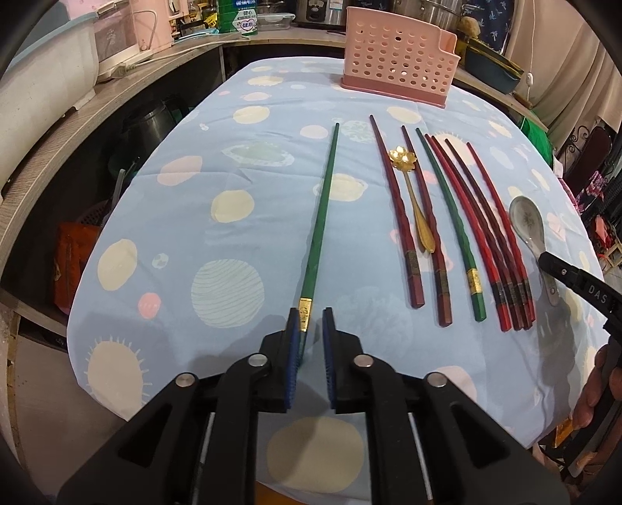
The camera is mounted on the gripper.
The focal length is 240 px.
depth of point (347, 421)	105 millimetres
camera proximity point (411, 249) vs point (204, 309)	Point (204, 309)
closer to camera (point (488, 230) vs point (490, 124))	Point (488, 230)
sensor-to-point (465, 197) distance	192 millimetres
